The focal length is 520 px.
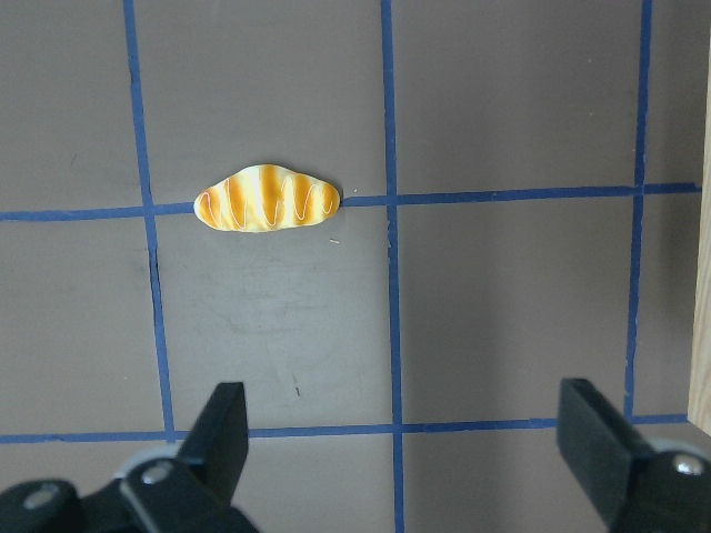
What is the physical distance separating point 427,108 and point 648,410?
382mm

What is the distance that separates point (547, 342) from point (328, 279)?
0.755 feet

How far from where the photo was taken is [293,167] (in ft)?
1.641

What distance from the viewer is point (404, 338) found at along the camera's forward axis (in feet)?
1.728

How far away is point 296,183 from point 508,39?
0.237 m

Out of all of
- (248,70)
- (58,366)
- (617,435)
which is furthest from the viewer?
(58,366)

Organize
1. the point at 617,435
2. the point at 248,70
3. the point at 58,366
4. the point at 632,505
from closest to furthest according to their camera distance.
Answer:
the point at 632,505, the point at 617,435, the point at 248,70, the point at 58,366

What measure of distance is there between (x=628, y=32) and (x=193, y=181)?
43.1 cm

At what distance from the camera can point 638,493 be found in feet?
0.315

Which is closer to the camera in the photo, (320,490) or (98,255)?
(98,255)

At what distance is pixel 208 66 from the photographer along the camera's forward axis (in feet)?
1.595

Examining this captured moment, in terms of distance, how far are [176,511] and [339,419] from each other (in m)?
0.471

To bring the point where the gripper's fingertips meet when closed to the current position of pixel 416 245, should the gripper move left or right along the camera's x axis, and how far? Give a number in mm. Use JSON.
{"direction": "right", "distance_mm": 39}

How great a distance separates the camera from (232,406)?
0.129m

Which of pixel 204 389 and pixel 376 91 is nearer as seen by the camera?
pixel 376 91

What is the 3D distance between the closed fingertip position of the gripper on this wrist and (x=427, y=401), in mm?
395

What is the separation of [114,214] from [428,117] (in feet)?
1.046

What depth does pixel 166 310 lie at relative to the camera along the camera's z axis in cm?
52.4

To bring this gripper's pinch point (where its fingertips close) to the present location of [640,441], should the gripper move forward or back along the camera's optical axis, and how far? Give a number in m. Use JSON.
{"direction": "back", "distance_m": 0.049}

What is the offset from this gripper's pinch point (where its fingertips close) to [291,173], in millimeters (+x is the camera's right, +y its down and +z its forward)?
(-80, -124, 327)

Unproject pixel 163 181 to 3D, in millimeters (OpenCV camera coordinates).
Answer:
(-195, -81, 504)

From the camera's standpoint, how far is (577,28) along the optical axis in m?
0.478

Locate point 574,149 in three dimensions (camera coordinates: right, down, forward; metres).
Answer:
(0.200, -0.110, 0.495)

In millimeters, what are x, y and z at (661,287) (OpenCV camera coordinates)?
(295, 22, 515)

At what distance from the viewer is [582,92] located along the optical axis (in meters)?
0.486

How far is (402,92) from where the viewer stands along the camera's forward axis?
1.602 ft

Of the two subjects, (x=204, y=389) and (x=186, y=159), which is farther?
(x=204, y=389)
